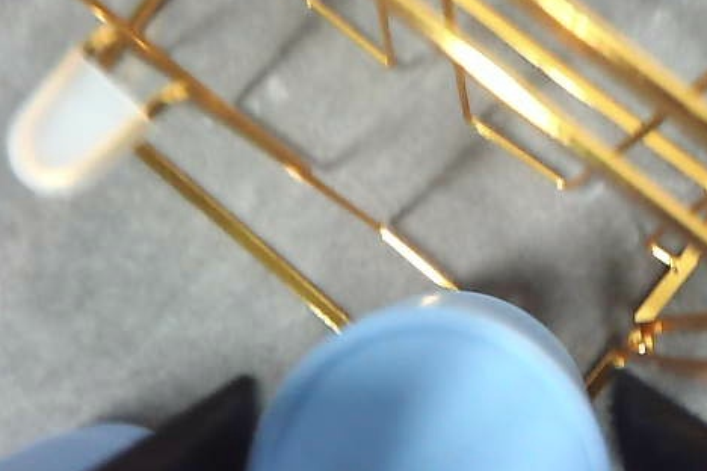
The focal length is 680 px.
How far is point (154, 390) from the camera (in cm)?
25.8
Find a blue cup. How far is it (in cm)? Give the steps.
Pixel: (429, 461)
Edge pixels: (254, 444), (605, 444)
Span in pixels = 605 - 254 = 351 px
True span ≈ 5.3 cm
Distance = focal length × true span / span in pixels = 680 × 5.3 / 351 = 10.3 cm
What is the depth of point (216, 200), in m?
0.265
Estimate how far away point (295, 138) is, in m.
0.265
